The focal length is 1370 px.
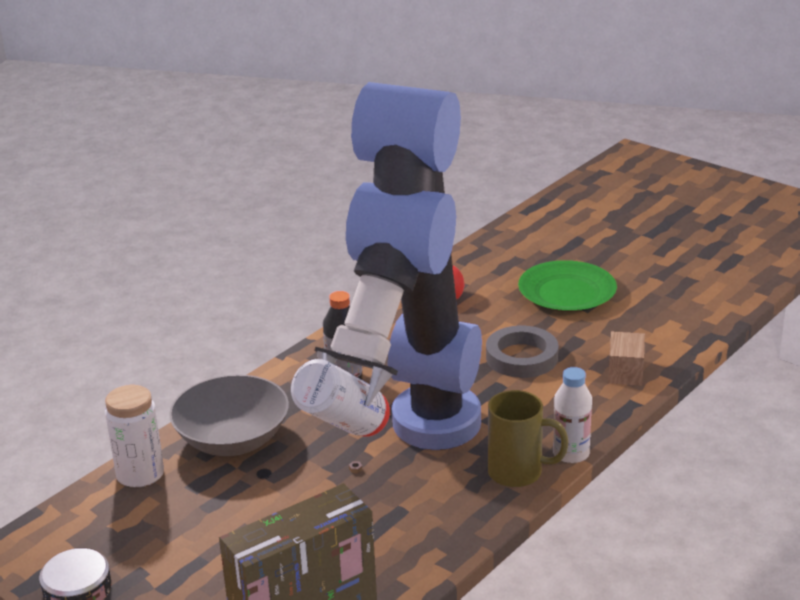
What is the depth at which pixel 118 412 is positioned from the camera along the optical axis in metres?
1.83

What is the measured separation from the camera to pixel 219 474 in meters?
1.92

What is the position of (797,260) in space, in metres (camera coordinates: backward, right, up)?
(-2.383, 0.689, 0.068)

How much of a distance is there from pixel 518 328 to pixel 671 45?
3.00 metres

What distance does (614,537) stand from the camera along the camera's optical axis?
9.899 feet

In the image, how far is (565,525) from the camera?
120.34 inches

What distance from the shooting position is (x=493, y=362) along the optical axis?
2.12 metres

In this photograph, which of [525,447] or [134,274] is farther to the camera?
[134,274]

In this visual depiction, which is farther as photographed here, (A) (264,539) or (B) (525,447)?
(B) (525,447)

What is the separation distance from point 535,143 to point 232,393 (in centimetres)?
292.7

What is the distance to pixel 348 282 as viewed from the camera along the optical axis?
4.01m

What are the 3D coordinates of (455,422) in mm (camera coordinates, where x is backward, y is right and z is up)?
(-1950, 79, -174)

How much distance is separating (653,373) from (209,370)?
1774mm

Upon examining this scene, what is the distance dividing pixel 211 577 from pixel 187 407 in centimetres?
33.3

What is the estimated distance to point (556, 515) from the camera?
3.09 metres

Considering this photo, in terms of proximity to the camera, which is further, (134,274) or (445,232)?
(134,274)

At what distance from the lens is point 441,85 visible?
205.40 inches

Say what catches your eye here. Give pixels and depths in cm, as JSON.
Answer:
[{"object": "mug", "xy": [519, 438], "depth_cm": 183.5}]
